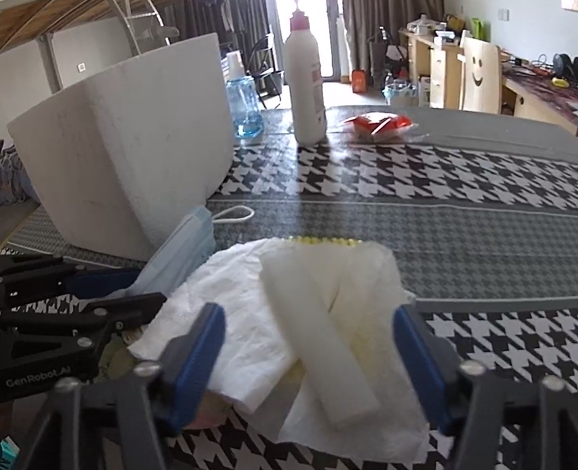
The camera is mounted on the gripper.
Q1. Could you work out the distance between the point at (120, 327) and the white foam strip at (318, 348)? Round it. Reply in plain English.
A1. About 4 inches.

